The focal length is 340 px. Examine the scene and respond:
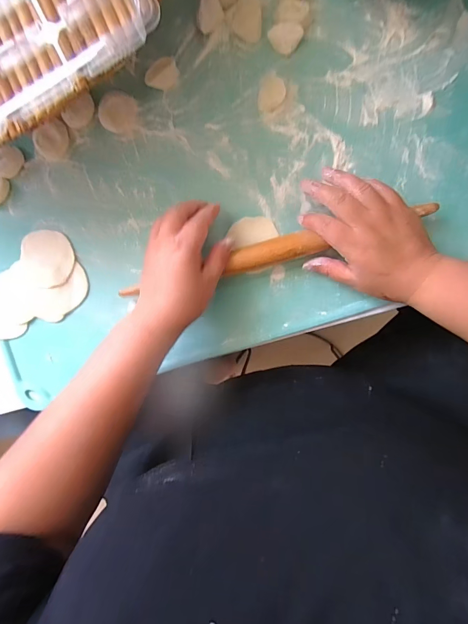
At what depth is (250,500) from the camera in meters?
0.192

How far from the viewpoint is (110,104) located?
1.195ft

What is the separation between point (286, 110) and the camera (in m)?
0.348

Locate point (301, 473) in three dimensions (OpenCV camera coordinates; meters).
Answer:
(0.040, 0.095, 0.198)

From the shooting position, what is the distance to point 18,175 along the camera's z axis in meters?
0.388

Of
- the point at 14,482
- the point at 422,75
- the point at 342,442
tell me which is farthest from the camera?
the point at 422,75

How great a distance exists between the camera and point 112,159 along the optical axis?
1.228 ft

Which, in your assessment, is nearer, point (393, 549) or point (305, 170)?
point (393, 549)

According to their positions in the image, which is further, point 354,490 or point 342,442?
point 342,442

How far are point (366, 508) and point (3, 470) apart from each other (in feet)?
0.846

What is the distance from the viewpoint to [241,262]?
1.106ft

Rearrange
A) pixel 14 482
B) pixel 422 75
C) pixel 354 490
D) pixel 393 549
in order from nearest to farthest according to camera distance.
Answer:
pixel 393 549 → pixel 354 490 → pixel 14 482 → pixel 422 75

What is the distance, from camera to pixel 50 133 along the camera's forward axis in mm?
372

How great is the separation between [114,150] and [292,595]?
41.0 centimetres

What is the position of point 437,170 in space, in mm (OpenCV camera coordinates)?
(205, -142, 338)

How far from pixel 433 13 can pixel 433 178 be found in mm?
159

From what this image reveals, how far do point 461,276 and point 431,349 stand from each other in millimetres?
155

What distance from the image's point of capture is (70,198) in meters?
0.383

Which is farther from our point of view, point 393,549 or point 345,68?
point 345,68

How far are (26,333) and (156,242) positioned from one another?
8.34 inches

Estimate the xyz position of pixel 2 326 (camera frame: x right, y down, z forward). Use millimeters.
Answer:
(-276, 17, 400)

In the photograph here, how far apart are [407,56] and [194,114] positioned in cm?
22.0

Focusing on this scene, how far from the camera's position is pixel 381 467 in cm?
18.9
